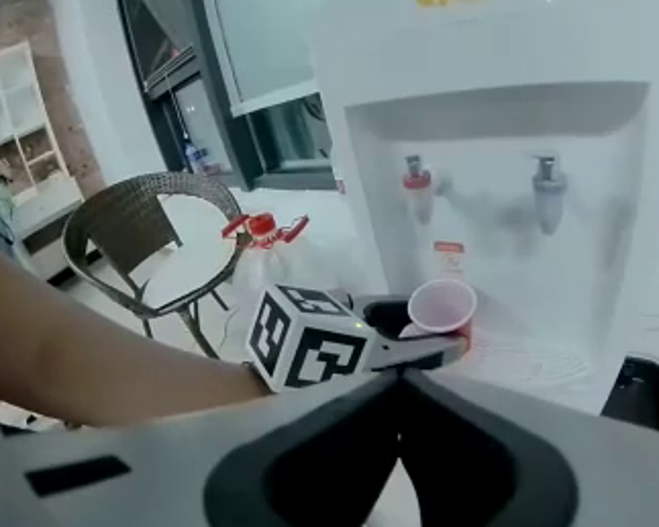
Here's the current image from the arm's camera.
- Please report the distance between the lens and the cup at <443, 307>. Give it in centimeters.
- approximately 33.5 centimeters
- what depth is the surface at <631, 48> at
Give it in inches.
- approximately 3.9 inches
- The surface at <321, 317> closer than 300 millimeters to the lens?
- yes
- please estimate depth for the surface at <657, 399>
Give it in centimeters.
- approximately 33.3 centimeters
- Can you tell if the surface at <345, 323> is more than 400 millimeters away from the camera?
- no
